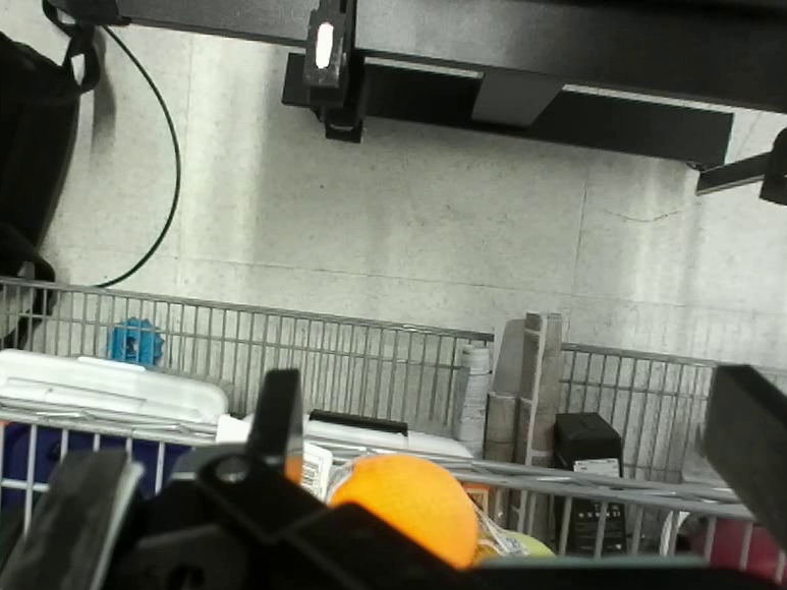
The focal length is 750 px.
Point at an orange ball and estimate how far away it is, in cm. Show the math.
Pixel: (400, 486)
Edge pixels: (351, 469), (477, 531)
Span in pixels = √((477 - 351)² + (531 - 469)²) = 140 px
Real span ≈ 7.1 cm
Distance = focal length × real span / span in pixels = 750 × 7.1 / 140 = 38.0 cm
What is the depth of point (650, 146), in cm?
104.3
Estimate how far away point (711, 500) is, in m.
0.429
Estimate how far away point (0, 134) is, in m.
0.960
